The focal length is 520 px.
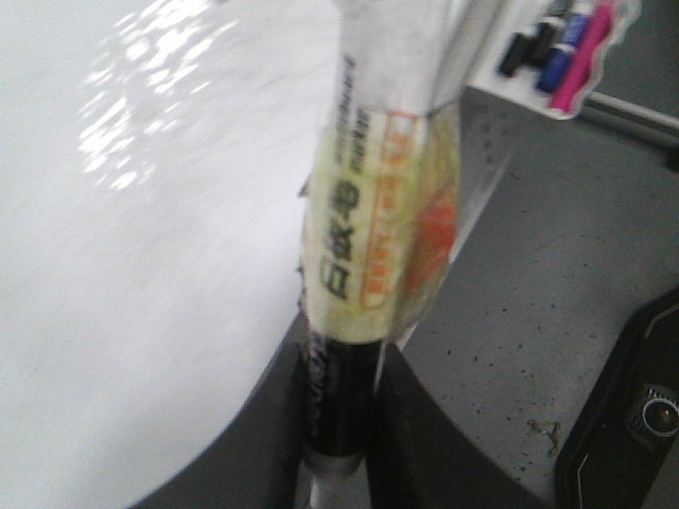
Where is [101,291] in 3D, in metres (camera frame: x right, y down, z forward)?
(-0.088, 0.021, 0.194)

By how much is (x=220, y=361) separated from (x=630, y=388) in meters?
0.77

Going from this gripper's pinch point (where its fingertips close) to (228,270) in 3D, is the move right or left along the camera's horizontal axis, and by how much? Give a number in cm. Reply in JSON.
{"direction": "left", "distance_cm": 4.6}

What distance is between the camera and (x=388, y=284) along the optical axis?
8.7cm

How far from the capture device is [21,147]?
0.574 feet

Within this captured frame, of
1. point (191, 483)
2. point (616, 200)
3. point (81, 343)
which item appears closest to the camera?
point (191, 483)

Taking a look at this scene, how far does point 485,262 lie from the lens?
40.44 inches

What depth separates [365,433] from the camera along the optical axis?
0.10 m

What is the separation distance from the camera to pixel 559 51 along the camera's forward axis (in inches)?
15.36

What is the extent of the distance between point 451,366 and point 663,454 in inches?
14.25

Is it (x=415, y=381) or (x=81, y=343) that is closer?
(x=415, y=381)

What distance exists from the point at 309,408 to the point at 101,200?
129mm

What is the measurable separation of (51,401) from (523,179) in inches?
39.19

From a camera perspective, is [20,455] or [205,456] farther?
[20,455]

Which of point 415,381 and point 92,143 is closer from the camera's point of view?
point 415,381

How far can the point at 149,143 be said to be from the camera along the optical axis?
0.19 m

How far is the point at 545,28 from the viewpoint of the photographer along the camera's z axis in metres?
0.40

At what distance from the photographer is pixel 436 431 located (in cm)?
7.9

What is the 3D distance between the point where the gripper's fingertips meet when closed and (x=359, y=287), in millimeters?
39

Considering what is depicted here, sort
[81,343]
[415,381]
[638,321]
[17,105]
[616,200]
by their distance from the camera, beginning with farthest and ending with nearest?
[616,200]
[638,321]
[81,343]
[17,105]
[415,381]

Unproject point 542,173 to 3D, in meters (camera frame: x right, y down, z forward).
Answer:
(0.401, -0.119, 1.044)

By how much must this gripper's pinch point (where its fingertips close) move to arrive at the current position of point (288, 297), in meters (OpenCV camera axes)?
(-0.023, -0.005, 0.115)

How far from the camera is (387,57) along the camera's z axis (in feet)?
0.23

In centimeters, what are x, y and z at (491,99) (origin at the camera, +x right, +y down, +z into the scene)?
(11.3, -10.1, 39.3)

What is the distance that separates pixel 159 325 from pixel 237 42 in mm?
114

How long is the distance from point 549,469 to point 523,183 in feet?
1.71

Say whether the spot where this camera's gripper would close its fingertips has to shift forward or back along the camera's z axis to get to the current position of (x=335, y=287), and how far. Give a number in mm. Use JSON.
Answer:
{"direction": "back", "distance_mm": 29}
